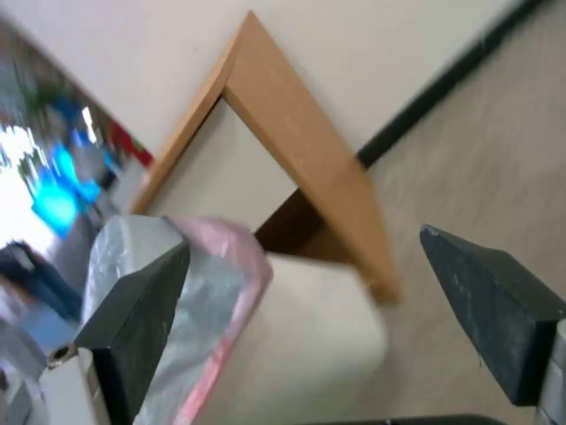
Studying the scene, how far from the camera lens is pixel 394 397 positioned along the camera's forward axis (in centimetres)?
50.2

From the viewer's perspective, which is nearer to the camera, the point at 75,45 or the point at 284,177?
the point at 284,177

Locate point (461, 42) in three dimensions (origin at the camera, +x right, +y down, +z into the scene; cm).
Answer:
(42.8, -31.2, 68.9)

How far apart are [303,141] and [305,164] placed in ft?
0.17

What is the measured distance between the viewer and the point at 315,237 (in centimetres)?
74.5

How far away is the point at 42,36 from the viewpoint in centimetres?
68.1

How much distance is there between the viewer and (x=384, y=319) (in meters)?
0.58

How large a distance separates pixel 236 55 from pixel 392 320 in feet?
1.51

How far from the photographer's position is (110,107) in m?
0.76

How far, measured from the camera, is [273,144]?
419mm

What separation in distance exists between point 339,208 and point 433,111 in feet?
1.43

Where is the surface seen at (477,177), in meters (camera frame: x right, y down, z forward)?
(0.396, -0.058, 0.584)

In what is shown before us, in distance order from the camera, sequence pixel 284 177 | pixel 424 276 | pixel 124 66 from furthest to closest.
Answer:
pixel 124 66, pixel 424 276, pixel 284 177

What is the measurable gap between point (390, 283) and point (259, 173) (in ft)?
1.00

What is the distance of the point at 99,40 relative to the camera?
0.68 m

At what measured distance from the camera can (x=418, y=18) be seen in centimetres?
66.4

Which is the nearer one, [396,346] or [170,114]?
[396,346]
